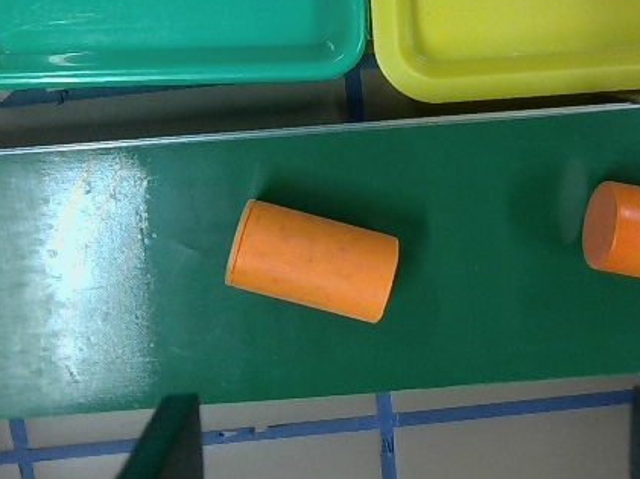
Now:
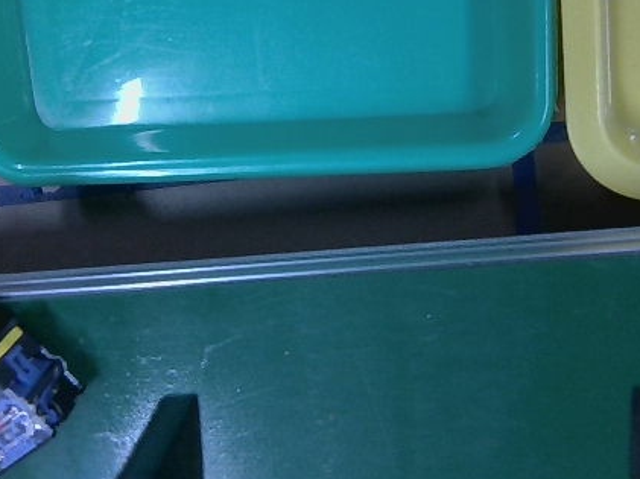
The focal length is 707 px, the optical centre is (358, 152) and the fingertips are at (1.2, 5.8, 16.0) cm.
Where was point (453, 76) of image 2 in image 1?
[301, 19]
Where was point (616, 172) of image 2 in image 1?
[411, 83]
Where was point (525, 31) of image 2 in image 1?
out of view
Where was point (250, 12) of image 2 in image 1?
out of view
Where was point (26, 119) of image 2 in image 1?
out of view
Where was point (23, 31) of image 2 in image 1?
out of view
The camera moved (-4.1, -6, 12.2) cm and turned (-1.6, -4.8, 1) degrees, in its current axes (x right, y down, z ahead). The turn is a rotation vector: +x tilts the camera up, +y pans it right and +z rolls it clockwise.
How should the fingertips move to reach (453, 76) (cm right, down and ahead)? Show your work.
In image 1: (301, 19)
Lens distortion: small
Without the rotation = (301, 19) rotated by (1.6, 4.8, -1) degrees = (358, -1)
Disparity in x = 358 - 453 = -95 px
Pixels from centre = 358 - 358 = 0 px
Depth = (focal length * move right - pixels from centre * move ahead) / disparity = (707 * (-4.1) - 0 * 12.2) / (-95) = (-2898.7 - 0) / (-95) = -2898.7 / (-95) = 30.5 cm
Right of the camera = (x - centre x) * depth / focal length = (453 - 358) * 30.5 / 707 = 4.1 cm
Down from the camera = (y - centre y) * depth / focal length = (76 - 152) * 30.5 / 707 = -3.3 cm
Offset = (right, down, depth) - fingertips = (4.1, -3.3, 30.5) - (1.2, 5.8, 16.0) = (2.9, -9.1, 14.5) cm
Between the fingers? no
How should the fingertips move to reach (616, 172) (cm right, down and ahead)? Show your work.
In image 1: (411, 83)
Lens distortion: small
Without the rotation = (411, 83) rotated by (1.6, 4.8, -1) degrees = (470, 61)
Disparity in x = 470 - 616 = -146 px
Pixels from centre = 470 - 358 = 112 px
Depth = (focal length * move right - pixels from centre * move ahead) / disparity = (707 * (-4.1) - 112 * 12.2) / (-146) = (-2898.7 - 1366.4) / (-146) = -4265.1 / (-146) = 29.2 cm
Right of the camera = (x - centre x) * depth / focal length = (616 - 358) * 29.2 / 707 = 10.7 cm
Down from the camera = (y - centre y) * depth / focal length = (172 - 152) * 29.2 / 707 = 0.8 cm
Offset = (right, down, depth) - fingertips = (10.7, 0.8, 29.2) - (1.2, 5.8, 16.0) = (9.5, -5.0, 13.2) cm
Between the fingers? no
